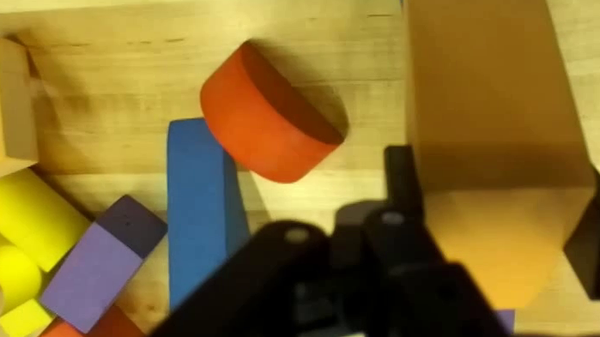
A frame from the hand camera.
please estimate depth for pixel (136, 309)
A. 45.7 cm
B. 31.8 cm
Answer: A. 45.7 cm
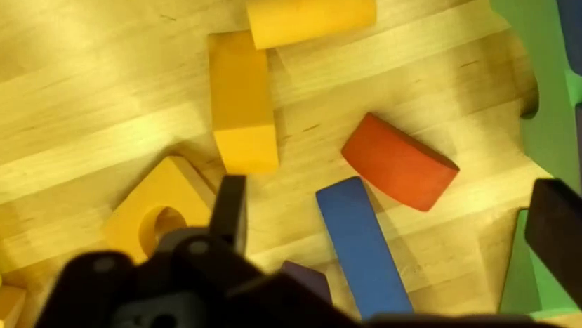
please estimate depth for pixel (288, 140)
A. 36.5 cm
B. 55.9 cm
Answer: A. 36.5 cm
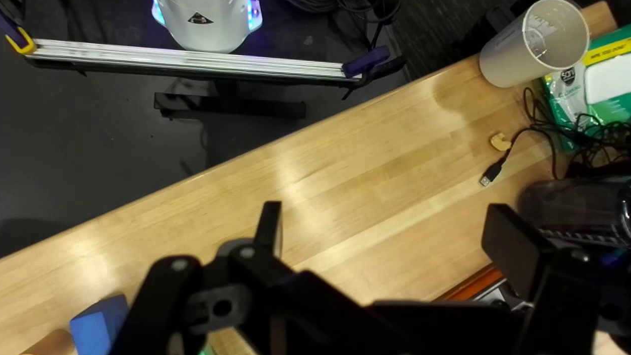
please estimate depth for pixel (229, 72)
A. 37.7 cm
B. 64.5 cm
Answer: B. 64.5 cm
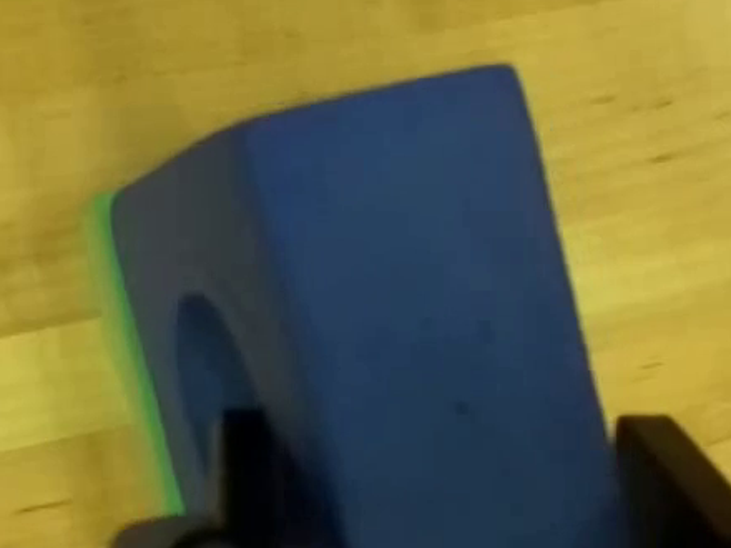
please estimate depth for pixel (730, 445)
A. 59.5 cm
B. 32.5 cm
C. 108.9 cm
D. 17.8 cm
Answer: B. 32.5 cm
